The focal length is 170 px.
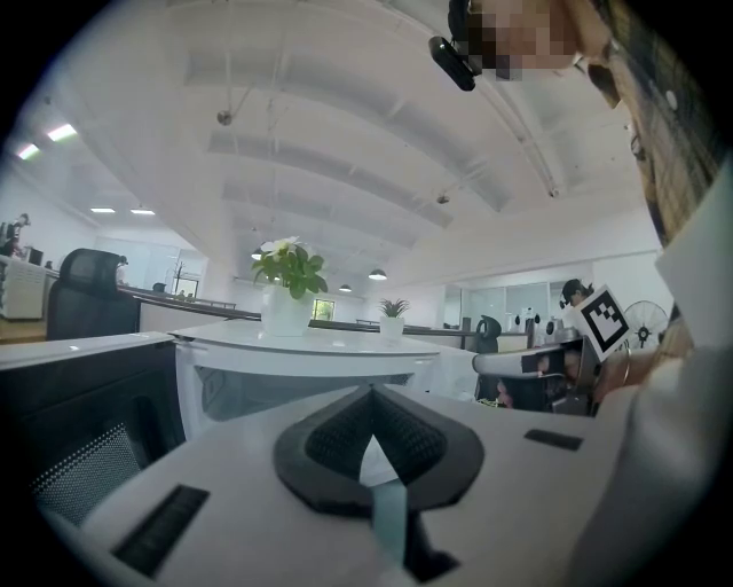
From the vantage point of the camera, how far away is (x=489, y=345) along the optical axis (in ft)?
3.542

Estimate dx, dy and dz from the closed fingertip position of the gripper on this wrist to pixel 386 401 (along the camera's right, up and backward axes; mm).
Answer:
(2, -5, 24)

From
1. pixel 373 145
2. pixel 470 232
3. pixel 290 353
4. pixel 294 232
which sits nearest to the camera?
pixel 290 353

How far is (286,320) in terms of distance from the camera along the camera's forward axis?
219 mm

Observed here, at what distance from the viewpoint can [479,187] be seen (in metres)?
2.485

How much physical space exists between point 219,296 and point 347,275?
410.1 cm

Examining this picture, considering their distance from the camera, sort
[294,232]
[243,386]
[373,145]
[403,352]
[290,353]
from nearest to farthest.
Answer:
1. [290,353]
2. [403,352]
3. [243,386]
4. [373,145]
5. [294,232]

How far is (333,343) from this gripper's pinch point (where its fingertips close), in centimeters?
14.1

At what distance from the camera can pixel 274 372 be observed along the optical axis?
6.31 inches

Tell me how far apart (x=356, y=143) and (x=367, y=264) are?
378.4 cm

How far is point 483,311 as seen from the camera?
165.88 inches

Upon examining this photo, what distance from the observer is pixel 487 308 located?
163.96 inches

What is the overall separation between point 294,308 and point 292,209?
4215 millimetres

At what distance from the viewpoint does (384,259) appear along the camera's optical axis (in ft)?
18.174

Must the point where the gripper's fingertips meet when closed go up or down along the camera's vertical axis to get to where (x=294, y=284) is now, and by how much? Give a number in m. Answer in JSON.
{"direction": "up", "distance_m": 0.067}

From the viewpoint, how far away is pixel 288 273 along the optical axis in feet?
0.713

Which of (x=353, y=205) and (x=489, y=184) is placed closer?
(x=489, y=184)

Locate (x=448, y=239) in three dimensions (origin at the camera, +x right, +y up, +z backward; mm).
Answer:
(2033, 1426, -4060)

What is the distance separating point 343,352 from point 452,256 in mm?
4474

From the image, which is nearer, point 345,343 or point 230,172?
point 345,343

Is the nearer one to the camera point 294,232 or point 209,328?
point 209,328

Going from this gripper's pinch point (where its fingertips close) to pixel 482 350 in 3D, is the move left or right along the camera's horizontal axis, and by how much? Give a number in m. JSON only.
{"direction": "right", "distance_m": 0.797}

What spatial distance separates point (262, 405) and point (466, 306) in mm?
5071

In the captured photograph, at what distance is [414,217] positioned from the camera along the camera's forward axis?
380.0 cm

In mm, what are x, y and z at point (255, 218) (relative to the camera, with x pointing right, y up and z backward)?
(-2800, 1907, -3650)

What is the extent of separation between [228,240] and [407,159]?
4749 millimetres

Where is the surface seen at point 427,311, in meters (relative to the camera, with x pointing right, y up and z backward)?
(1.643, -0.455, -4.639)
